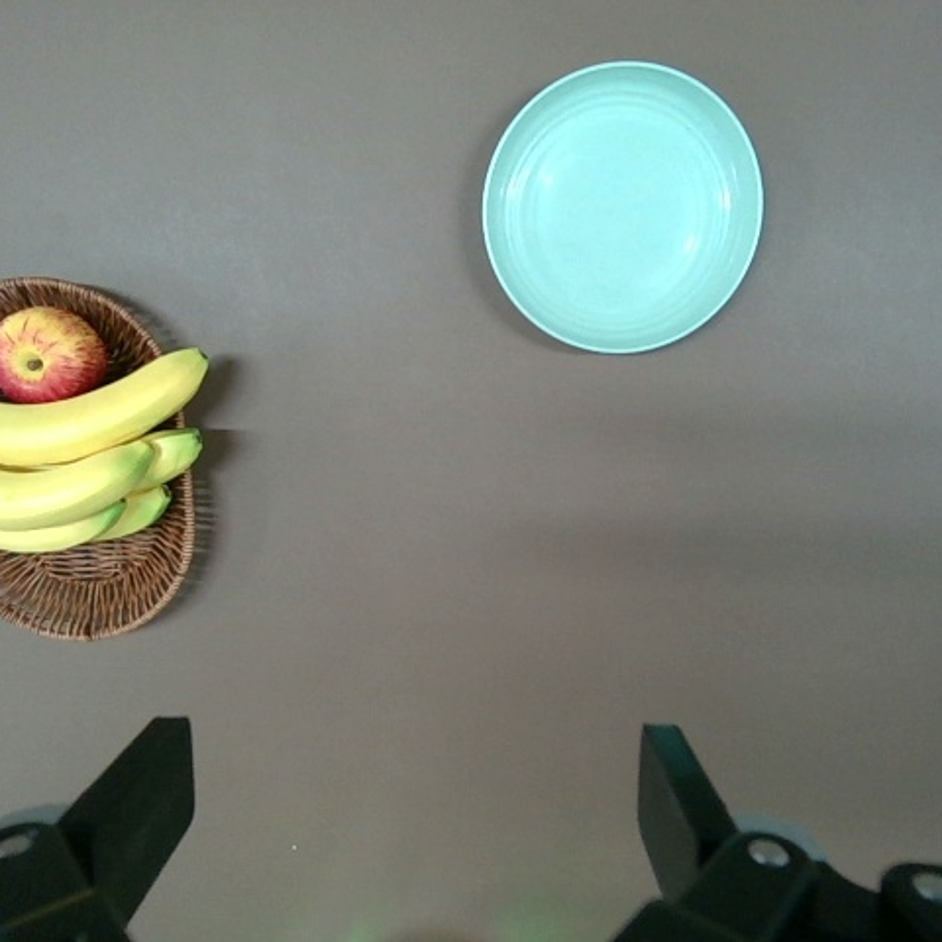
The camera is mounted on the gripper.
I'm about to grab the plate at pixel (623, 201). How wide is it? 0.198 meters.
Estimate depth: the plate at pixel (623, 201). 0.555 meters.
Checking: how far is the plate at pixel (623, 201) from the apple at pixel (42, 352)? 0.424 meters.
In this picture, how far from the camera is the apple? 0.519 meters.
